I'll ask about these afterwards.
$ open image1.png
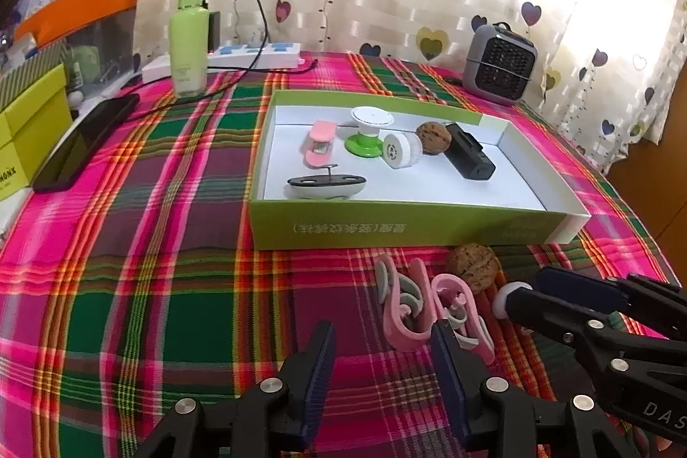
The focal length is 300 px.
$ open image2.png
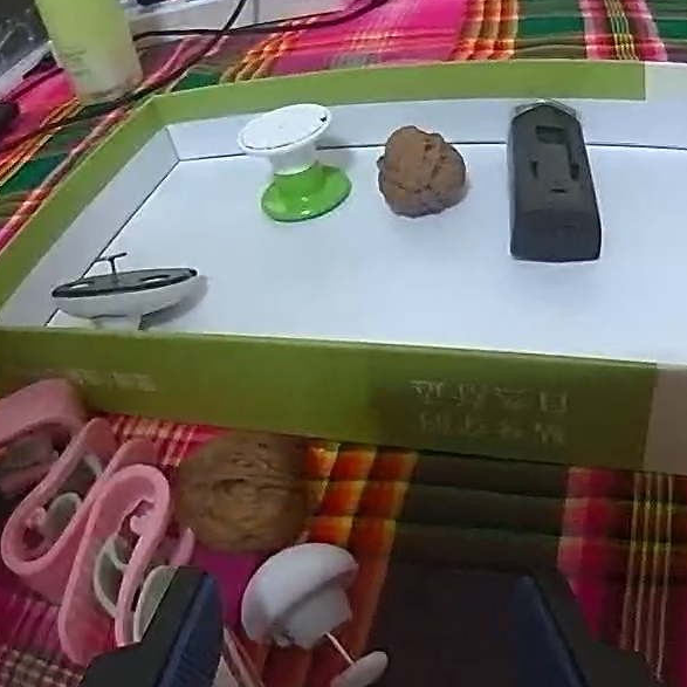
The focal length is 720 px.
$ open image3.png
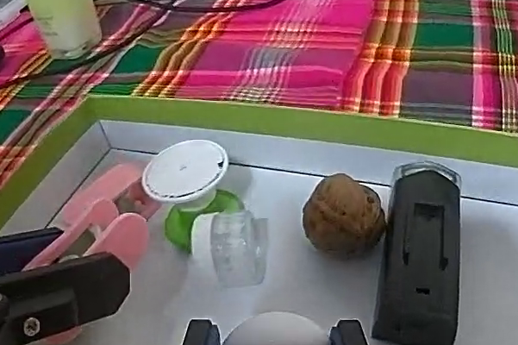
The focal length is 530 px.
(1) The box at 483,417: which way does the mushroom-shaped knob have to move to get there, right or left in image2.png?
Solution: right
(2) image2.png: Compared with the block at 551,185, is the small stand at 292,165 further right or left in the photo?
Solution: left
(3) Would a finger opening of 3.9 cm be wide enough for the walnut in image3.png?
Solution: yes
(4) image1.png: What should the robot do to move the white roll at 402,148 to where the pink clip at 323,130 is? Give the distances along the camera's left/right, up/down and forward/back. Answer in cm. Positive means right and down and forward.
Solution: (-5.7, -1.1, -0.9)
